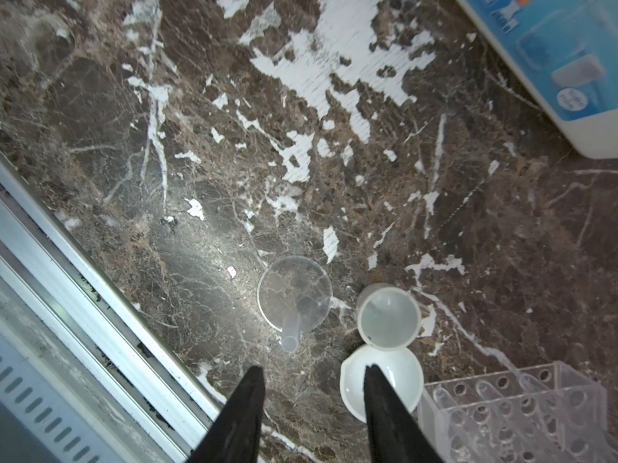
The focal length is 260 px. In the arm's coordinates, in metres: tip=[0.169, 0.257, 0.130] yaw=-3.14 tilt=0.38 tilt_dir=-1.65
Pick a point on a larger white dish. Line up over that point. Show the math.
Larger white dish: at (401, 376)
Going straight down, the gripper lands at: (305, 283)
Offset right in the picture ≈ 0.076 m
Offset up in the picture ≈ -0.067 m
Picture right, in the arm's axes = (cos(yaw), sin(yaw)) = (cos(-3.14), sin(-3.14)) = (-1.000, -0.002)
Picture up, in the arm's axes = (-sin(yaw), cos(yaw)) = (0.002, -1.000)
Move = offset right × picture right + offset up × picture up = 0.076 × (-1.000, -0.002) + (-0.067) × (0.002, -1.000) = (-0.076, 0.067) m
New position = tip + move = (0.169, 0.257) + (-0.076, 0.067) = (0.093, 0.324) m
Distance to move = √((-0.076)² + 0.067²) = 0.101 m
Lined up before moving (within 0.02 m)? 0.101 ≥ 0.02, so no
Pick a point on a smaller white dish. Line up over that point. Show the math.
Smaller white dish: at (387, 316)
Going straight down, the gripper lands at: (305, 283)
Offset right in the picture ≈ 0.061 m
Offset up in the picture ≈ -0.017 m
Picture right, in the arm's axes = (cos(yaw), sin(yaw)) = (cos(-3.14), sin(-3.14)) = (-1.000, -0.002)
Picture up, in the arm's axes = (-sin(yaw), cos(yaw)) = (0.002, -1.000)
Move = offset right × picture right + offset up × picture up = 0.061 × (-1.000, -0.002) + (-0.017) × (0.002, -1.000) = (-0.061, 0.017) m
New position = tip + move = (0.169, 0.257) + (-0.061, 0.017) = (0.108, 0.274) m
Distance to move = √((-0.061)² + 0.017²) = 0.063 m
Lined up before moving (within 0.02 m)? 0.063 ≥ 0.02, so no
